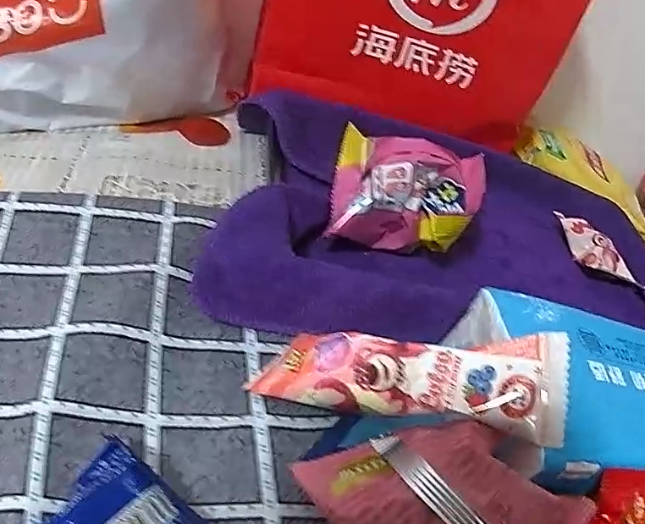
1. From the camera, how far is the spot at column 151, row 281 (millimeters)?
231
2. Estimate the distance from the camera to the spot at column 124, row 44. Use millimeters.
306
3. Please report the distance between the lens and the spot at column 538, row 156. Use millimeters.
450
4. What distance is the spot at column 449, row 90 from the camera at (millimeters)?
394
5. What's the 3D distance the spot at column 151, row 281 to the spot at column 449, row 90 (millimeters)?
283
6. Say the depth of the spot at column 555, row 212. Use millimeters.
406
